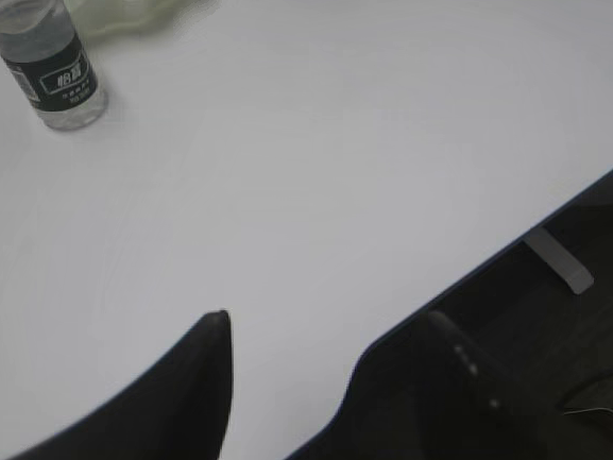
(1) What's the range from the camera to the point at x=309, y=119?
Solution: approx. 45.3 centimetres
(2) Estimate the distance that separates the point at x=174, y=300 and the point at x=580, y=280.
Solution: approx. 97.4 centimetres
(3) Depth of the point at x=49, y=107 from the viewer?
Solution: approx. 42.8 centimetres
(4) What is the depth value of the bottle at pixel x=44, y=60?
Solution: approx. 39.2 centimetres
